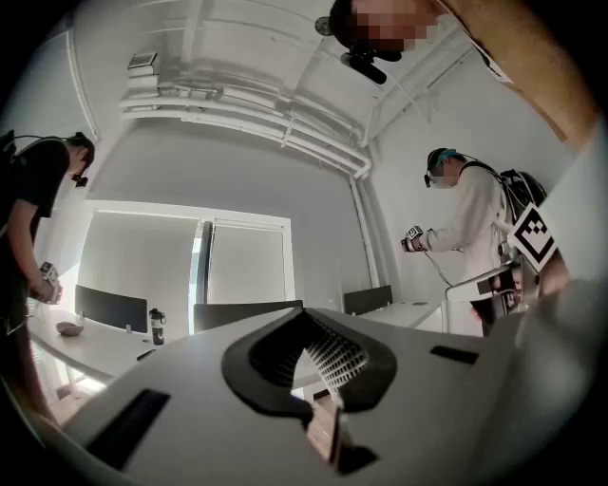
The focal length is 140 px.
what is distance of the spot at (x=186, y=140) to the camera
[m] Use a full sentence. The camera sees the spot at (x=186, y=140) at a depth of 1.139m.
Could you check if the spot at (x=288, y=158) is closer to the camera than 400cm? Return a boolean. True
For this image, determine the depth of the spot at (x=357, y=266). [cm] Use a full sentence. In this image, the depth of the spot at (x=357, y=266) is roughly 168.3cm.
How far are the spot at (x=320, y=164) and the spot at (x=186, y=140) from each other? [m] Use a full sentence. Taking depth into account, the spot at (x=320, y=164) and the spot at (x=186, y=140) are 1.780m apart.
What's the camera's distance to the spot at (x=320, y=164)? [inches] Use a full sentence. The spot at (x=320, y=164) is at a depth of 78.2in.
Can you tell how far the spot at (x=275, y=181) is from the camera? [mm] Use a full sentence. Seen from the camera, the spot at (x=275, y=181) lies at a depth of 1516mm.
